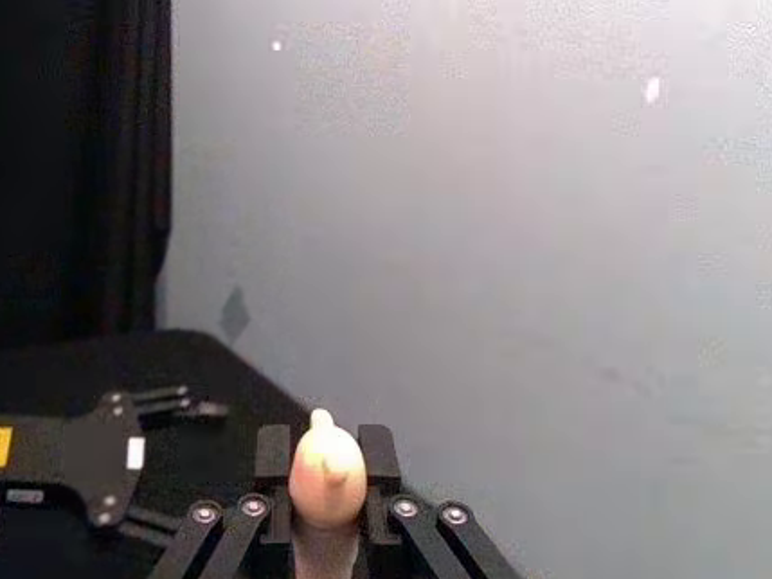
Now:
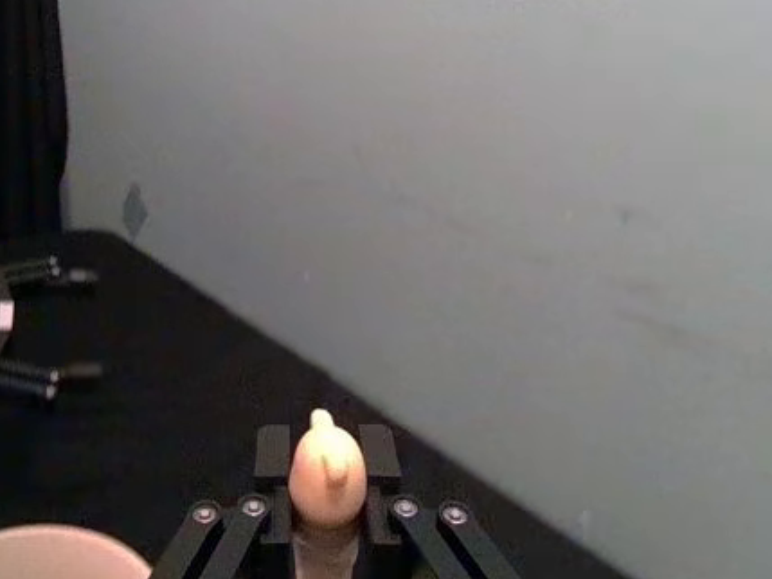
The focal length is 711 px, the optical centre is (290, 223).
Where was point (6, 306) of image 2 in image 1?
[136, 443]
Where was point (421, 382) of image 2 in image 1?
[562, 542]
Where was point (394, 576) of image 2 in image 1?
on the gripper
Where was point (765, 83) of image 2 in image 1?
out of view
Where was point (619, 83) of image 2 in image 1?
out of view
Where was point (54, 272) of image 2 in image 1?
[183, 403]
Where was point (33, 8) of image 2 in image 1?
[147, 108]
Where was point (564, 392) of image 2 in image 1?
out of view
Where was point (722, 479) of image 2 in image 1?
out of view
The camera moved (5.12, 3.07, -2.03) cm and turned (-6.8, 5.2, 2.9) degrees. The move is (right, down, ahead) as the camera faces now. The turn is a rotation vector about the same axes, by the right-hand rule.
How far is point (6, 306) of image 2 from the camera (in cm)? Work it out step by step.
In image 1: (136, 443)
Lens distortion: small
With the camera's turn undone = (136, 443) rotated by (6.8, -5.2, -2.9) degrees = (82, 366)
Disparity in x = 82 - 6 = 76 px
Pixels from centre = 82 - 290 = -208 px
Depth = (focal length · move right - pixels from centre · move ahead) / disparity = (711 · 5.12 - (-208) · (-2.03)) / 76 = (3640.32 - 422.24) / 76 = 3218.08 / 76 = 42.3 cm
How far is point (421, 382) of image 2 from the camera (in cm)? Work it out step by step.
In image 1: (562, 542)
Lens distortion: small
With the camera's turn undone = (562, 542) rotated by (6.8, -5.2, -2.9) degrees = (493, 426)
Disparity in x = 493 - 421 = 72 px
Pixels from centre = 493 - 290 = 203 px
Depth = (focal length · move right - pixels from centre · move ahead) / disparity = (711 · 5.12 - 203 · (-2.03)) / 72 = (3640.32 - (-412.09)) / 72 = 4052.41 / 72 = 56.3 cm
